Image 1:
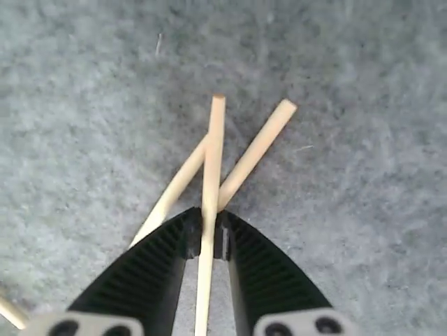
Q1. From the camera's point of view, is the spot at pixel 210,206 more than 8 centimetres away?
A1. yep

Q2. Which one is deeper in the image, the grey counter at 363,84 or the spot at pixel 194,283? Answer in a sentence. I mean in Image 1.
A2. Checking the spot at pixel 194,283 against the grey counter at 363,84, the farther from the camera turns out to be the spot at pixel 194,283.

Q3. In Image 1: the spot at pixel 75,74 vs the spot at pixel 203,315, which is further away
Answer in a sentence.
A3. Of the spot at pixel 75,74 and the spot at pixel 203,315, the one with the larger depth is the spot at pixel 203,315.

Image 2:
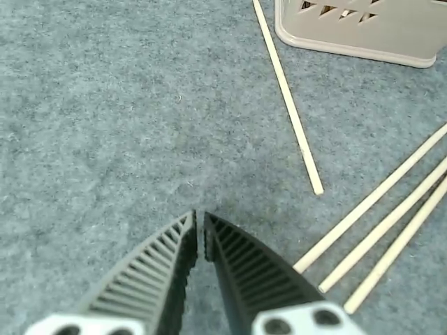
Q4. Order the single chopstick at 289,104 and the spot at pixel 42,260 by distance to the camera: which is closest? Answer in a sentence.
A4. Comparing how far the single chopstick at 289,104 and the spot at pixel 42,260 are from the camera, the nearer is the spot at pixel 42,260.

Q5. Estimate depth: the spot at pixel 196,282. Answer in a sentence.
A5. Along the camera's viewing axis, the spot at pixel 196,282 is 14.8 centimetres out.

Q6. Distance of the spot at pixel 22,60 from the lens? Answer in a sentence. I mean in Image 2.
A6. Seen from the camera, the spot at pixel 22,60 lies at a depth of 18.9 centimetres.

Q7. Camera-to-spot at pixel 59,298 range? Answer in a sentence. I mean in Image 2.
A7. The spot at pixel 59,298 is at a depth of 14.2 centimetres.

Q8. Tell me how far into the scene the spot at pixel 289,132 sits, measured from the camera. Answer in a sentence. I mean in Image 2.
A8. The range from the camera to the spot at pixel 289,132 is 18.8 centimetres.

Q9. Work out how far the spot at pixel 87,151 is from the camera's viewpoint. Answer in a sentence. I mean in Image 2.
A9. The distance between the camera and the spot at pixel 87,151 comes out to 16.9 centimetres.

